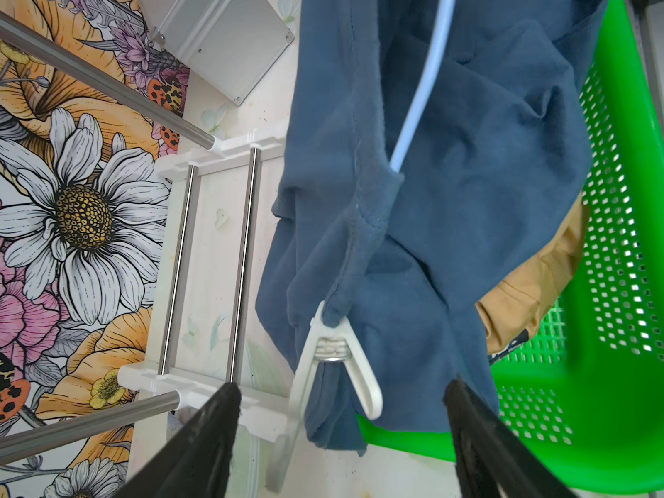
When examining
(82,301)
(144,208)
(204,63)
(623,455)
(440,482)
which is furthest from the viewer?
(144,208)

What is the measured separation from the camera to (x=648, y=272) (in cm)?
16.1

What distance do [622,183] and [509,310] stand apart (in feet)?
0.36

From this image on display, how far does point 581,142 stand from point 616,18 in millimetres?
95

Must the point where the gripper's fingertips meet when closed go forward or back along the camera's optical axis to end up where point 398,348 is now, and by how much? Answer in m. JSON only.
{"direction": "forward", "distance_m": 0.085}

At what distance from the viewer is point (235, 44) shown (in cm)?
46.3

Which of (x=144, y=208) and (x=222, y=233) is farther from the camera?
(x=144, y=208)

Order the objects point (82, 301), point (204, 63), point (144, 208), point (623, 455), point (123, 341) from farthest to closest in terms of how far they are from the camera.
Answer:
point (144, 208), point (123, 341), point (82, 301), point (204, 63), point (623, 455)

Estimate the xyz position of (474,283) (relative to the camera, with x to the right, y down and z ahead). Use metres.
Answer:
(0.091, 0.020, 0.172)

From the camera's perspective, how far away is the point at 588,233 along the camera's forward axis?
0.21 metres

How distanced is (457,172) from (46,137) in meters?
0.62

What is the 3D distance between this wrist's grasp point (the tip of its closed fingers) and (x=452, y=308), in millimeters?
108

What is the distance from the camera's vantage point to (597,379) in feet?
0.65

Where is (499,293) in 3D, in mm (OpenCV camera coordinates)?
(113, 28, 183)

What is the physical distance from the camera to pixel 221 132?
22.23 inches

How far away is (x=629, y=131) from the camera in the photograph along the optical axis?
170 millimetres

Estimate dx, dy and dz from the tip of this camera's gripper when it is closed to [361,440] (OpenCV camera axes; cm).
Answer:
(2.0, 10.2, 14.0)

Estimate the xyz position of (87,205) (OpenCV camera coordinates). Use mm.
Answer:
(-428, -72, 513)

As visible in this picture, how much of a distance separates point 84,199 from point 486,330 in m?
0.64

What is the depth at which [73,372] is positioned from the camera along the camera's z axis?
495 millimetres

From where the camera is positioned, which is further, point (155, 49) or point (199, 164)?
point (155, 49)

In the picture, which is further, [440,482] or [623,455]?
[440,482]

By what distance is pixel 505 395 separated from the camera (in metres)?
0.23

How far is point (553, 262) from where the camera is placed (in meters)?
0.21

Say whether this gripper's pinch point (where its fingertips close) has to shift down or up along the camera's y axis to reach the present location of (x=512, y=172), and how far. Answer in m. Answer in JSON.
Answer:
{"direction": "up", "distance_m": 0.098}

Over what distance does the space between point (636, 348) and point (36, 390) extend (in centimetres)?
72.1

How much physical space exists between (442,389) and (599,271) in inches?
6.18
